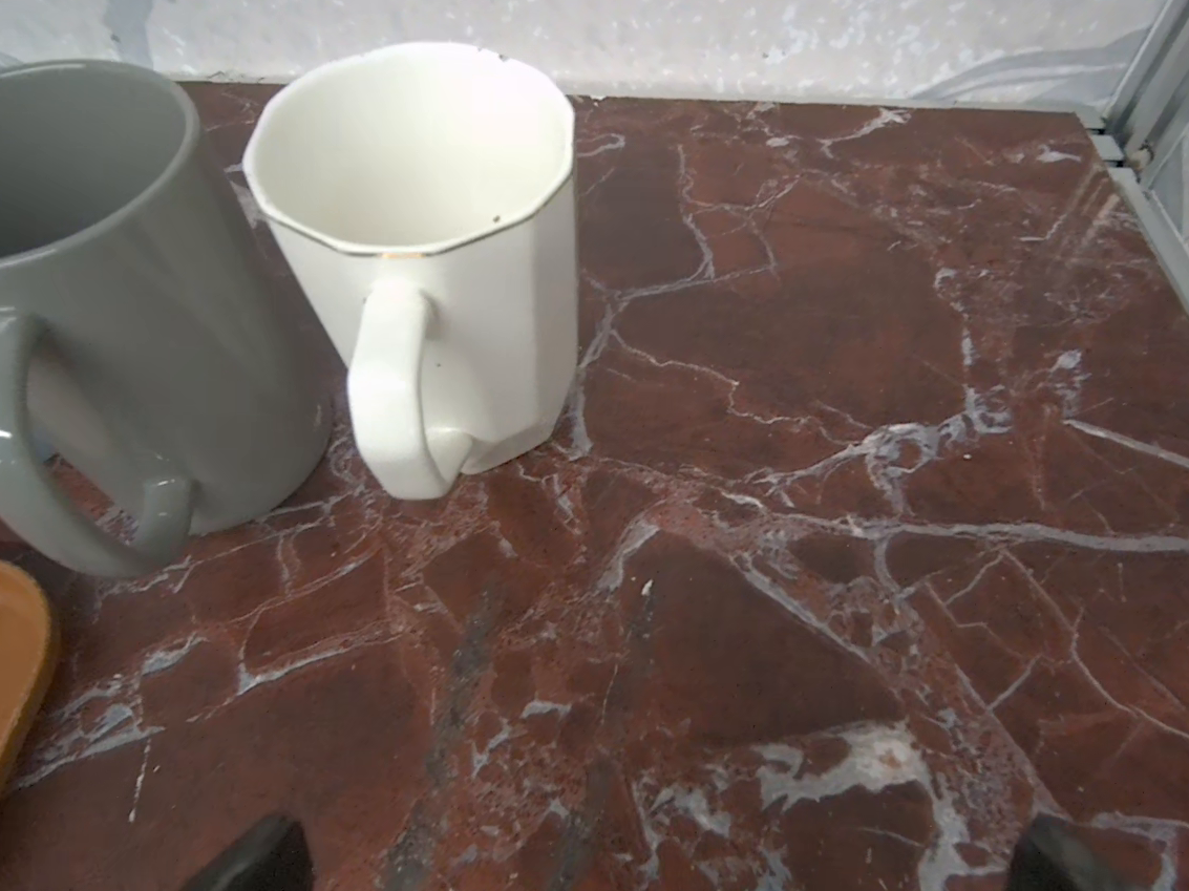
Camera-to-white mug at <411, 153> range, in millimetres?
Roughly 222 mm.
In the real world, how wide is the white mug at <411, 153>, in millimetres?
Roughly 72 mm.
